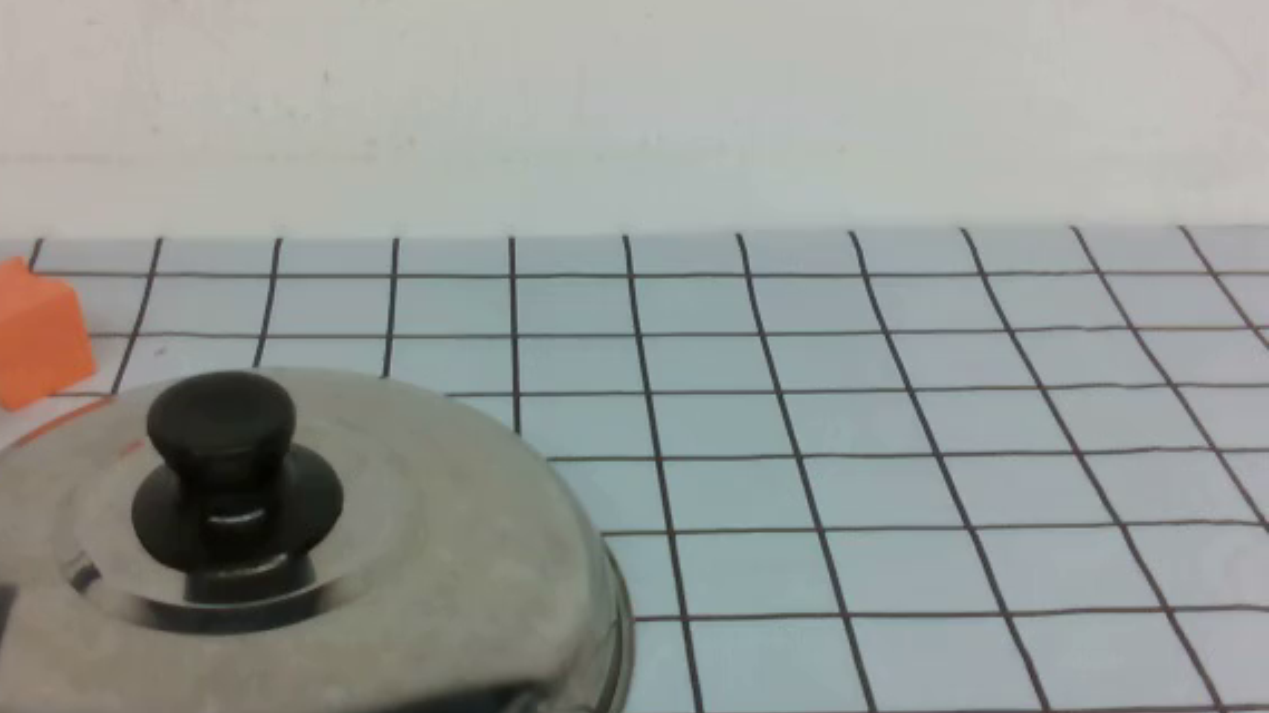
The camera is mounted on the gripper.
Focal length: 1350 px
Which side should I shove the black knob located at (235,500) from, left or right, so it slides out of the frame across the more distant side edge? Left
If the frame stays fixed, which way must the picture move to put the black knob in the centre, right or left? Right
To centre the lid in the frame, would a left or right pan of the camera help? Left
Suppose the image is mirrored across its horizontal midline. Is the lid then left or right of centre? Left
